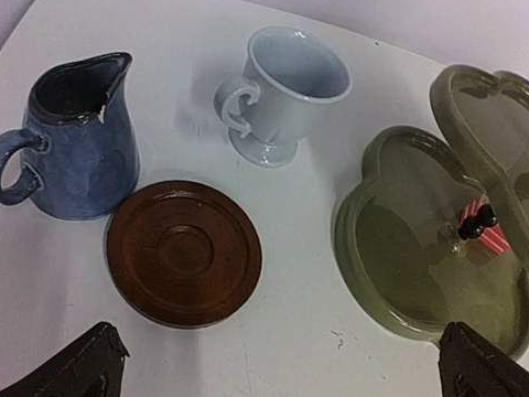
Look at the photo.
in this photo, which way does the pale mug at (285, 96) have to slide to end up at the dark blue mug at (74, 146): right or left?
left

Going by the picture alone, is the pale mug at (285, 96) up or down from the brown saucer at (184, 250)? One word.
up

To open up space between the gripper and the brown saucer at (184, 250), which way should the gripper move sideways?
right

